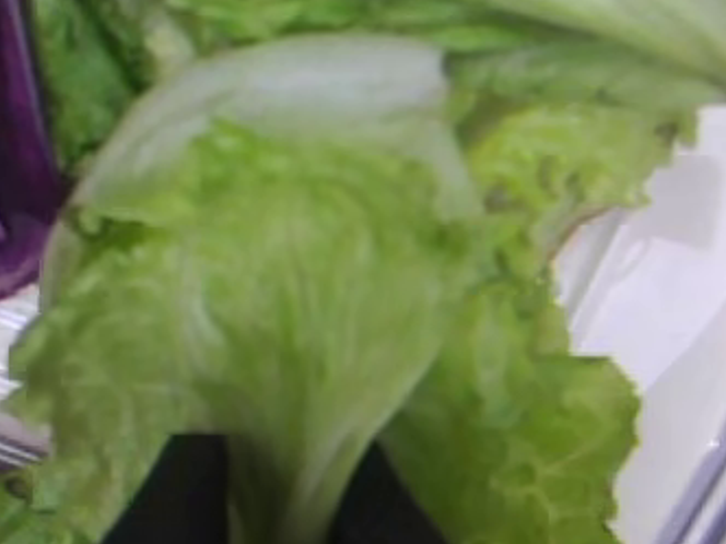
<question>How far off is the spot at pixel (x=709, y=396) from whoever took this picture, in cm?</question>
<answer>About 15.9 cm</answer>
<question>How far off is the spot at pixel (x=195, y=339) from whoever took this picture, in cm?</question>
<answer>About 11.1 cm</answer>
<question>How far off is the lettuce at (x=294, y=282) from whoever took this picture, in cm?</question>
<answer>About 10.5 cm</answer>
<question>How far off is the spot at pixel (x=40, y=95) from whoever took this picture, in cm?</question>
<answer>About 13.2 cm</answer>
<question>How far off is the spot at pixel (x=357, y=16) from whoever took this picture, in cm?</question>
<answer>About 11.1 cm</answer>
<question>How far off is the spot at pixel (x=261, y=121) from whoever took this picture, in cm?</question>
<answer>About 10.4 cm</answer>
